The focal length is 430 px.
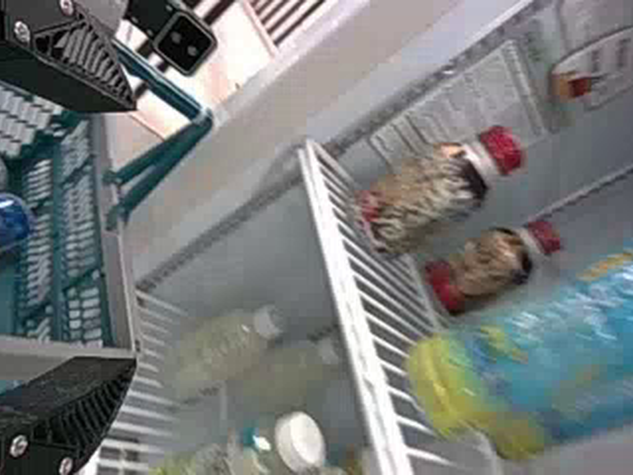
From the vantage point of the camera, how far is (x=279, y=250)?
49.9 centimetres

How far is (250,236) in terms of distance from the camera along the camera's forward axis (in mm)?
474

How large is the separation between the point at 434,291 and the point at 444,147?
0.573ft

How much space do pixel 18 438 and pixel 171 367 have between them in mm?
380

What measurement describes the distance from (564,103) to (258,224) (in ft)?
1.050

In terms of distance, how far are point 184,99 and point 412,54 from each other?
0.612 ft

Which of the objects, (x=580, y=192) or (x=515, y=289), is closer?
(x=515, y=289)

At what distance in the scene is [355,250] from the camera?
13.32 inches

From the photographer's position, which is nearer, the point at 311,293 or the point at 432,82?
the point at 432,82

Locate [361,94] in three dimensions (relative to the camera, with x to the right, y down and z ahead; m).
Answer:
(0.038, -0.123, 0.371)

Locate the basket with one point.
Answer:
(80,228)

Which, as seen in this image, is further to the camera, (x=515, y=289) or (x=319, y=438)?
(x=515, y=289)

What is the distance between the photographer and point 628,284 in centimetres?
22.9

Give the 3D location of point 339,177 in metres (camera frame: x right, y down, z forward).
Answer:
(0.021, -0.057, 0.410)

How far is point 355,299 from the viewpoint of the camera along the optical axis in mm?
269

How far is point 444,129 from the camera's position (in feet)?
1.365

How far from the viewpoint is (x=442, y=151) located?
12.91 inches

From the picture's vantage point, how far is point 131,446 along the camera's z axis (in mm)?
400
